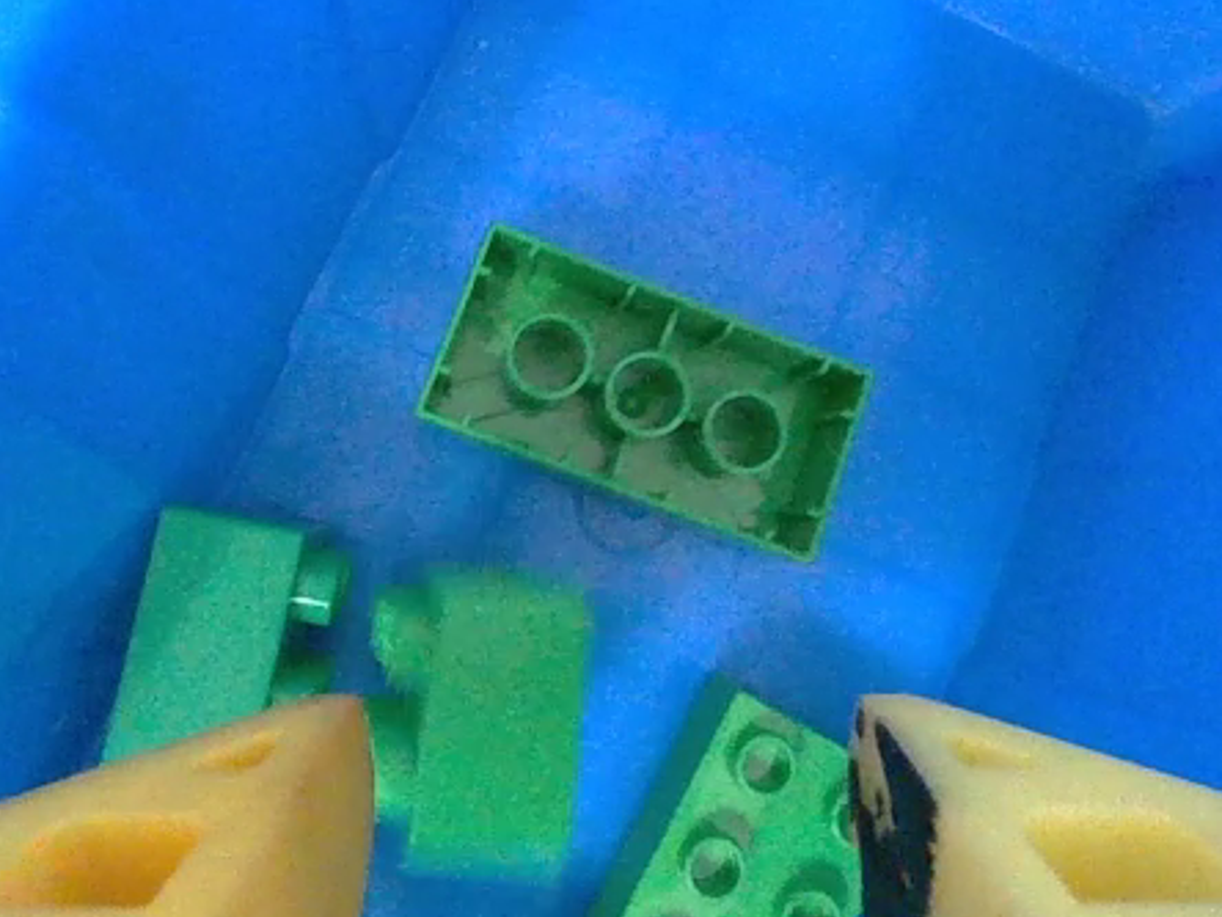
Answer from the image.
width across the green lego at <620, 384> (cm)	3.1
length (the green lego at <620, 384>) (cm)	6.3
distance camera to the green brick at <216, 645> (cm)	14.3
